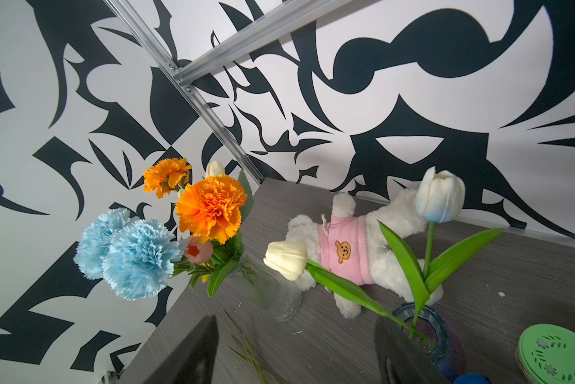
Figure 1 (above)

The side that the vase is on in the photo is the right.
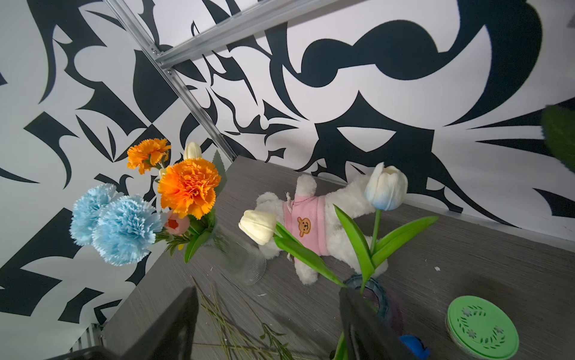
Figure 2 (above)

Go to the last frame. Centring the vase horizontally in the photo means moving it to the left.
